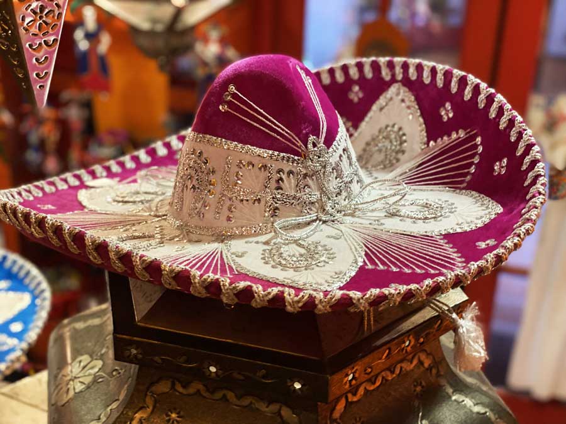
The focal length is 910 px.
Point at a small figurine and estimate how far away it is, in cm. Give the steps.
Pixel: (92, 51)
Edge pixels: (87, 5), (95, 90)
Size in the image = √((95 - 87)² + (90 - 5)²) = 85 px
Physical size ≈ 18.0 cm
Depth = focal length · physical size / size in the image = 910 · 18.0 / 85 = 192.7 cm
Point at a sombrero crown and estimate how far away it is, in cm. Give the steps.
Pixel: (261, 151)
Edge pixels: (182, 228), (324, 93)
Size in the image = √((324 - 182)² + (228 - 93)²) = 196 px
Physical size ≈ 21.7 cm
Depth = focal length · physical size / size in the image = 910 · 21.7 / 196 = 100.8 cm
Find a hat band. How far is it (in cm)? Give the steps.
Pixel: (253, 184)
Edge pixels: (173, 194), (360, 173)
Size in the image = √((360 - 173)² + (194 - 173)²) = 188 px
Physical size ≈ 20.8 cm
Depth = focal length · physical size / size in the image = 910 · 20.8 / 188 = 100.7 cm
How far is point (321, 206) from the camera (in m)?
1.032
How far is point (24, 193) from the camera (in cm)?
107.6
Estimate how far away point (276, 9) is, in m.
2.272
